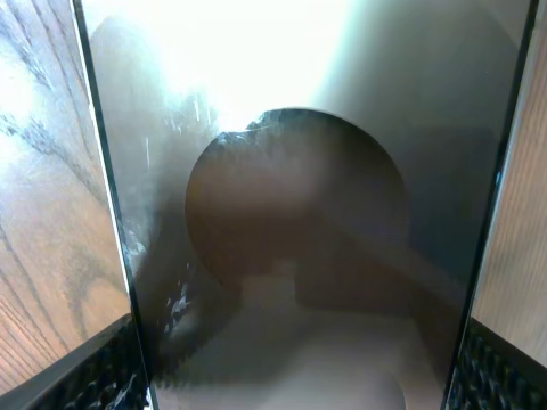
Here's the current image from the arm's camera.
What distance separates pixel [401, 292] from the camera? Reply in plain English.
About 8.2 cm.
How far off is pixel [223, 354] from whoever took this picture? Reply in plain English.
It's 9.5 cm away.
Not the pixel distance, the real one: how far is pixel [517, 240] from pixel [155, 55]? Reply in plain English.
Roughly 36.5 cm in a straight line.
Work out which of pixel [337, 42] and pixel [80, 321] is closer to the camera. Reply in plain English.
Pixel [337, 42] is nearer.
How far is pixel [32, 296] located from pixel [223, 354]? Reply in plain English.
~24.6 cm
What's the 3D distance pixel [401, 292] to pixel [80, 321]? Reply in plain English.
They're about 29.1 cm apart.
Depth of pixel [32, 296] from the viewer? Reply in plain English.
28.1 cm from the camera.
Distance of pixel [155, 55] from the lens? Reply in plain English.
Close to 7.0 cm.
